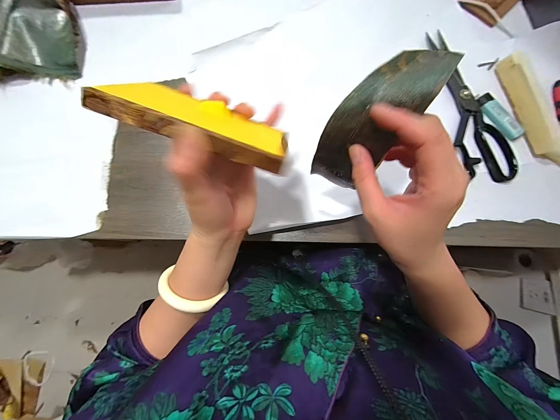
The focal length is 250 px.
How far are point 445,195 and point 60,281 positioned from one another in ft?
4.735

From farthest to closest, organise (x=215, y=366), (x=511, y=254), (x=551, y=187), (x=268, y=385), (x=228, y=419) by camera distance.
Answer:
(x=511, y=254), (x=551, y=187), (x=215, y=366), (x=268, y=385), (x=228, y=419)

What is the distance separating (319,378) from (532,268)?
92.2 cm

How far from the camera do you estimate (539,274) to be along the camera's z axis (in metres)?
0.748

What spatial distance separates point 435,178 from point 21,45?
60.3 centimetres

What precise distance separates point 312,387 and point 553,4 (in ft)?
2.154

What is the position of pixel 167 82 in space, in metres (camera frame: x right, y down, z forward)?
(-0.180, -0.204, 0.394)

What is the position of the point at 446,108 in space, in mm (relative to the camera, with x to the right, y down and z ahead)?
(255, -156, 377)

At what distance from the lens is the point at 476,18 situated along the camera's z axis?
407 millimetres

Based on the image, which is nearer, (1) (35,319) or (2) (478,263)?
(2) (478,263)

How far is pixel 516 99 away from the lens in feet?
1.194

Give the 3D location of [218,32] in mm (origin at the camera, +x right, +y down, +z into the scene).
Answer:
(-100, -287, 399)

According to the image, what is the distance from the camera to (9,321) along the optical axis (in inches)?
41.92

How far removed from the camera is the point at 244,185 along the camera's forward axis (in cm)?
25.5

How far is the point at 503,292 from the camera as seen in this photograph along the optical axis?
0.846 meters

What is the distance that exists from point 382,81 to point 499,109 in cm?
30.1

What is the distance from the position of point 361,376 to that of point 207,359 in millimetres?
136

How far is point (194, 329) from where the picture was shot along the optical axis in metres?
0.245

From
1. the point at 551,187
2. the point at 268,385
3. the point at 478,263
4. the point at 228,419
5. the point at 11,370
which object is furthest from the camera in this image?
the point at 11,370

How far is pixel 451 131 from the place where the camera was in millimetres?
372

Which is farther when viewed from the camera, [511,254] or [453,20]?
[511,254]

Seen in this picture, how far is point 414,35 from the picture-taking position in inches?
15.47

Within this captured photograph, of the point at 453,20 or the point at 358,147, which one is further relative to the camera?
the point at 453,20
